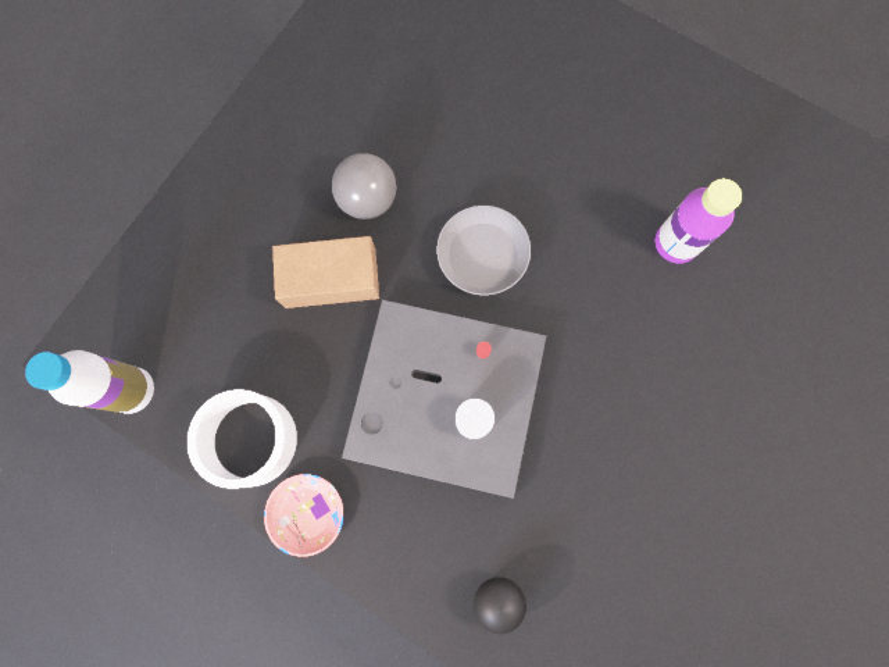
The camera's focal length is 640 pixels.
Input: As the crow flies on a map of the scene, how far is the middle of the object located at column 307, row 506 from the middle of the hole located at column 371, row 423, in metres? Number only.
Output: 0.108
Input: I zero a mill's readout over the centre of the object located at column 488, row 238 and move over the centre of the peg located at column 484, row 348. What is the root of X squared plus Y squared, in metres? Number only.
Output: 0.106
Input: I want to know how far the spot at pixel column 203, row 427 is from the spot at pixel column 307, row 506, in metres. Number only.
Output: 0.127
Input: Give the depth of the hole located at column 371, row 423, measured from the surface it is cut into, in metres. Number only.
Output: 0.004
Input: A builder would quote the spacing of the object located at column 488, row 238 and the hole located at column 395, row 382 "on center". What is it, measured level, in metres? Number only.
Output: 0.163
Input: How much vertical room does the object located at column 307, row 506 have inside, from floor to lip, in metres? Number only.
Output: 0.015
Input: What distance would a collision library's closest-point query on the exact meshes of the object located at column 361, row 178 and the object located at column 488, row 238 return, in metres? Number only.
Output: 0.059
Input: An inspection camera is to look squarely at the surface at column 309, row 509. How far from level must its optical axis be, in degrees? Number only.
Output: 90
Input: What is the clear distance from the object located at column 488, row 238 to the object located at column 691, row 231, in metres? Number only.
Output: 0.136
